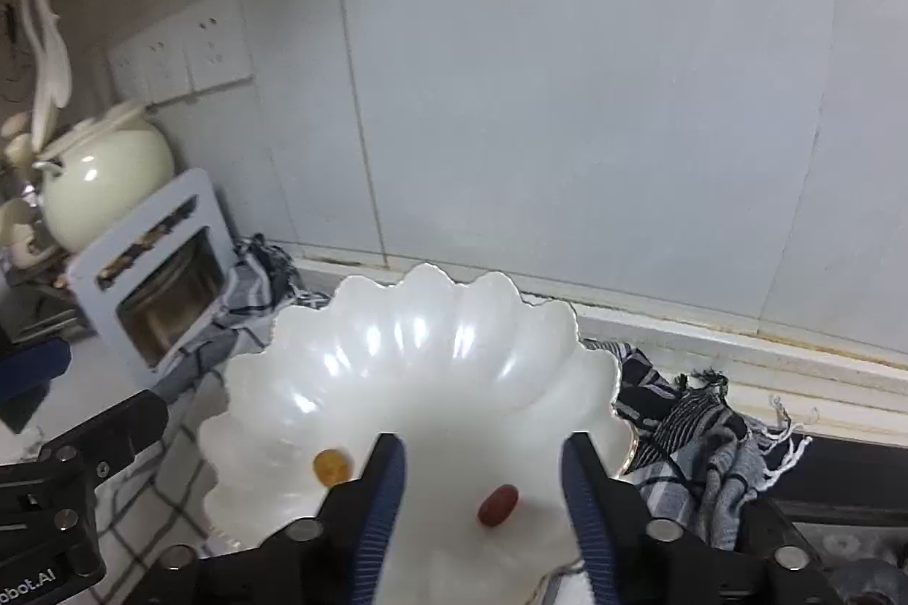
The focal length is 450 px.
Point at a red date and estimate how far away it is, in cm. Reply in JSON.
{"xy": [499, 505], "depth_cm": 26.8}
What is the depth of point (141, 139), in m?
0.312
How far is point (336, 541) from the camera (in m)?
0.075
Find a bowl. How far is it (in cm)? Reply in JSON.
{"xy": [418, 347], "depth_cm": 37.1}
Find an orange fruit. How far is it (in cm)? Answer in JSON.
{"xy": [332, 465], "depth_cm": 28.8}
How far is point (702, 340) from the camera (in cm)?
34.0
